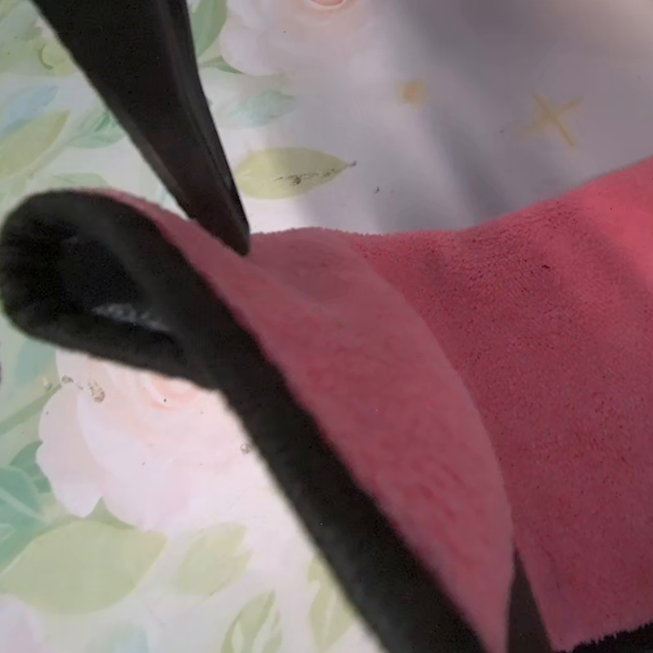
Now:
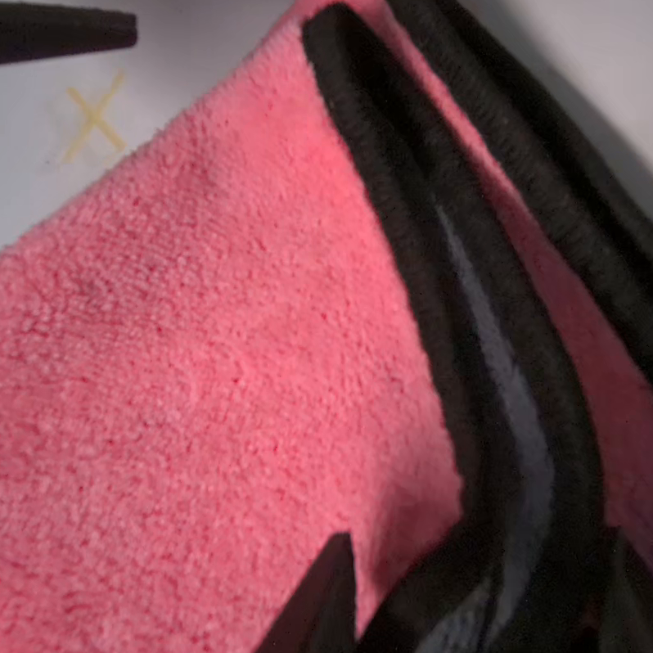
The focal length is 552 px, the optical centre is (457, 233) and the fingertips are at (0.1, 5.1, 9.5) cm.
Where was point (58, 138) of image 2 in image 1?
[514, 119]
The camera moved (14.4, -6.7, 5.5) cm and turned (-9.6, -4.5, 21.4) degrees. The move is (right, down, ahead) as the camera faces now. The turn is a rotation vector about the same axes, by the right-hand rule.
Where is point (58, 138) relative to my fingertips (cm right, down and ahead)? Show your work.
Same point in image 1: (514, 119)
Lens distortion: small
With the camera's turn undone = (514, 119) rotated by (9.6, 4.5, -21.4) degrees = (495, -4)
Parallax in x = 495 - 58 = 437 px
Pixels from centre = 495 - 457 = 38 px
Depth = (focal length * move right - pixels from centre * move ahead) / parallax = (552 * 14.4 - 38 * 5.5) / 437 = (7948.8 - 209) / 437 = 7739.8 / 437 = 17.7 cm
Right of the camera ≈ -12.9 cm
Down from the camera ≈ -2.9 cm
Offset = (right, down, depth) - fingertips = (-12.9, -2.9, 17.7) - (0.1, 5.1, 9.5) = (-13.0, -8.0, 8.2) cm
Between the fingers? no
